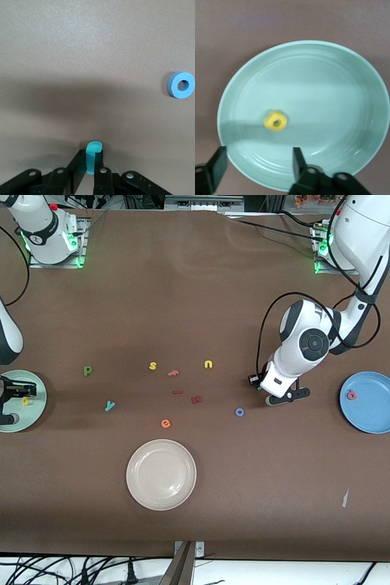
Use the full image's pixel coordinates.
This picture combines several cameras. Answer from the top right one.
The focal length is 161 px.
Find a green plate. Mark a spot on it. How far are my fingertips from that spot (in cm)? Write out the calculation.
Where the fingertips would meet: pixel (260, 154), depth ≈ 16.4 cm
Green plate: pixel (336, 79), depth ≈ 18.6 cm
Ahead = object depth - fingertip depth = 18.6 - 16.4 = 2.2 cm
Right of the fingertips ≈ 8.7 cm
Down from the fingertips ≈ -8.0 cm
Distance = √(ahead² + right² + down²) = √(2.2² + 8.7² + (-8.0)²) = 12.0 cm
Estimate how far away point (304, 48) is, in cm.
16.3
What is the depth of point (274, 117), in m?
0.197
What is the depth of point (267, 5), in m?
0.166
